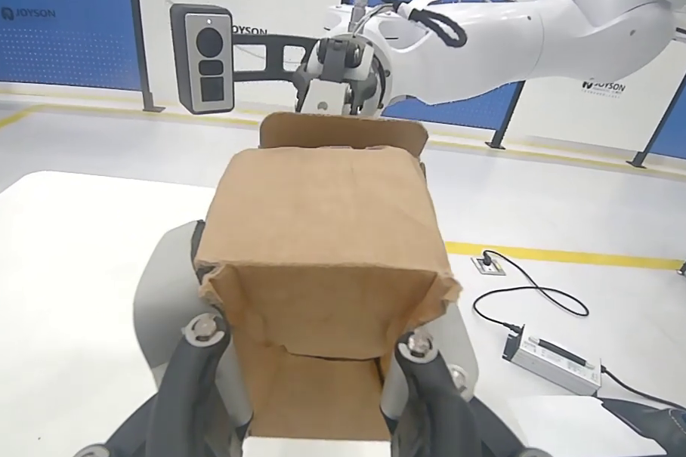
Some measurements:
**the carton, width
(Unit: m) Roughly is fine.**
~0.07 meters.

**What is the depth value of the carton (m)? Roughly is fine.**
~0.10 meters.

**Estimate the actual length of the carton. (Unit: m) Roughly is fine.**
~0.12 meters.

